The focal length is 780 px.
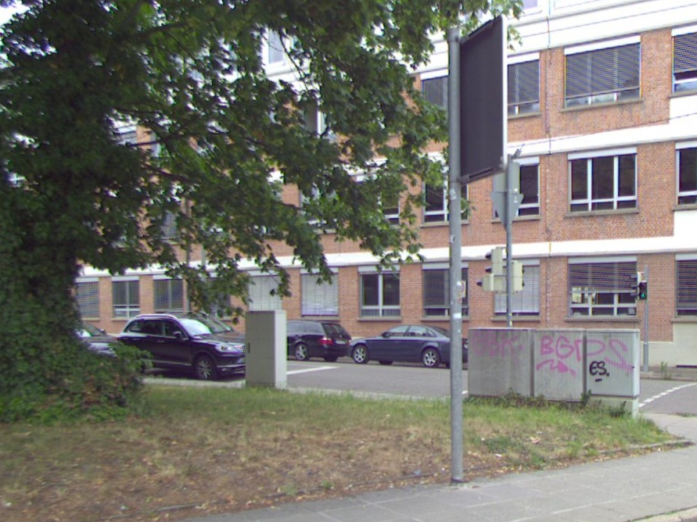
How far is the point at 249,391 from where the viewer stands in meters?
13.4

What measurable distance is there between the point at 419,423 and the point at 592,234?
785 inches

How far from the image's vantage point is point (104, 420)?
848 cm

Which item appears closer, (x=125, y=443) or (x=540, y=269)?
(x=125, y=443)

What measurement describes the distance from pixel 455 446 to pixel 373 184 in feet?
11.9

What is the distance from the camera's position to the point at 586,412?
1060 cm

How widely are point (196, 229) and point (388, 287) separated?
24.9 metres

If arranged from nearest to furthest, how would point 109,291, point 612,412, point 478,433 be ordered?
point 478,433 < point 612,412 < point 109,291

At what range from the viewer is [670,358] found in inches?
986

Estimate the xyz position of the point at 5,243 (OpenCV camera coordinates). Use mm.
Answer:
(-3500, -147, 8677)

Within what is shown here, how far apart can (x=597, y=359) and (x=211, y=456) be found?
671cm

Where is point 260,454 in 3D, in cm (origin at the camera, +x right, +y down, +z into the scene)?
(-76, 165, 695)

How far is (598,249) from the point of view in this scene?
87.9 feet

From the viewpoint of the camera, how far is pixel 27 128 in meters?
8.64

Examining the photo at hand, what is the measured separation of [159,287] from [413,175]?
3393 centimetres

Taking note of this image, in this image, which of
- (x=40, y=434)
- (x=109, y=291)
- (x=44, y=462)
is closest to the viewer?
(x=44, y=462)

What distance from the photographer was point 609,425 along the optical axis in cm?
962

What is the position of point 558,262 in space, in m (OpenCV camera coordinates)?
(7.70, 0.01, 27.70)

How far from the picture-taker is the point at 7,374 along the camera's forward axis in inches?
344

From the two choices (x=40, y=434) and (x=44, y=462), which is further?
(x=40, y=434)

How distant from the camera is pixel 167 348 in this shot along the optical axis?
22030 mm

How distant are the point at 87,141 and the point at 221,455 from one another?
11.6 feet

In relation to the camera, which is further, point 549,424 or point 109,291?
point 109,291
